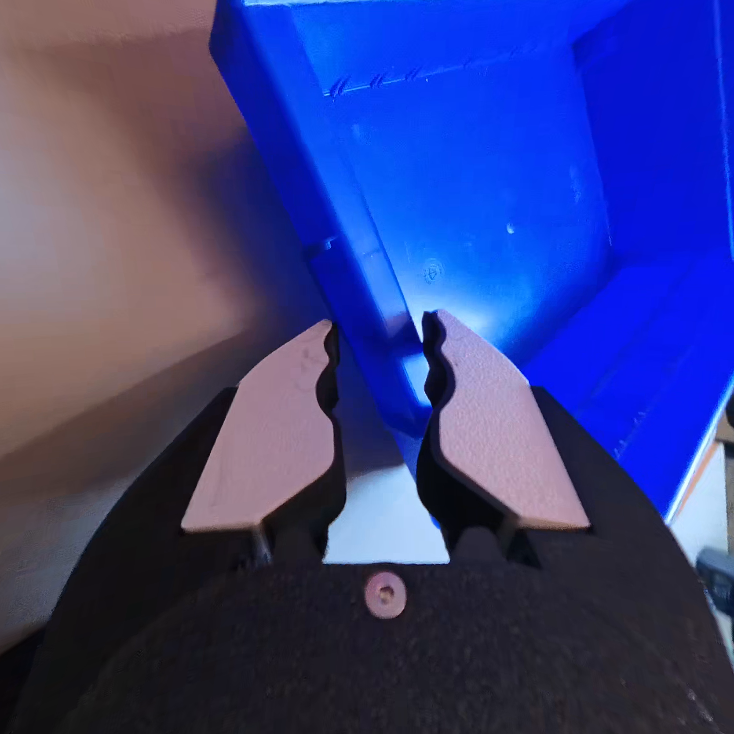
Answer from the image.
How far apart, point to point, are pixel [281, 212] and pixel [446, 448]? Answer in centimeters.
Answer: 12.6
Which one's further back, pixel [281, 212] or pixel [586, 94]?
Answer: pixel [586, 94]
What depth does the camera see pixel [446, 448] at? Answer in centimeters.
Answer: 7.6
